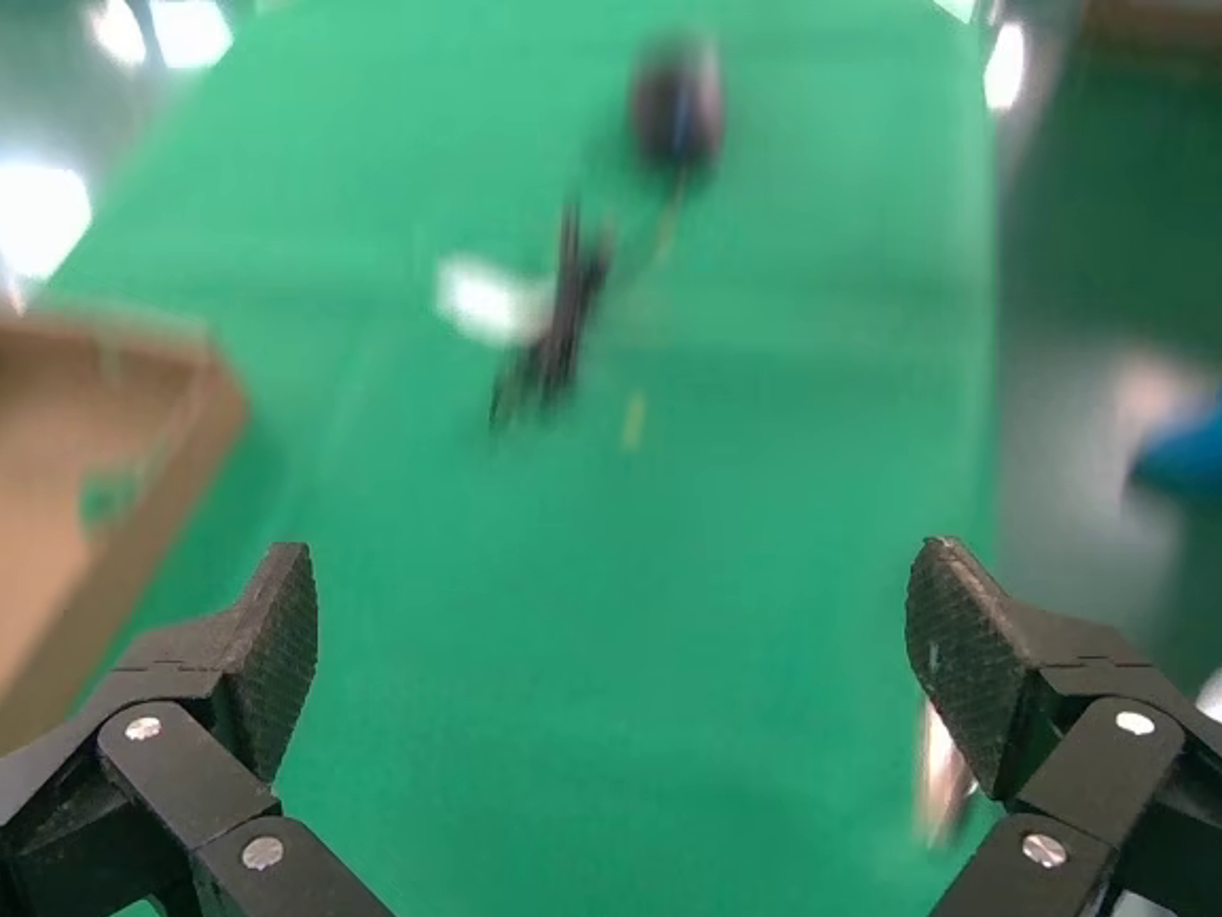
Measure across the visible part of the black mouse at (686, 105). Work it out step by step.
Real size: about 5.6 cm
Edges: (632, 105), (723, 105)
Size in the image = 723 - 632 = 91 px
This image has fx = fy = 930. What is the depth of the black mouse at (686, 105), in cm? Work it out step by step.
Distance = focal length * real size / size in the image = 930 * 5.6 / 91 = 57.2 cm
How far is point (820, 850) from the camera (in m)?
0.36
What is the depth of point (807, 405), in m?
0.48
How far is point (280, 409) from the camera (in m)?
0.51
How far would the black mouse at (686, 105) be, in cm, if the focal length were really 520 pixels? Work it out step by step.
Distance = focal length * real size / size in the image = 520 * 5.6 / 91 = 32.0 cm
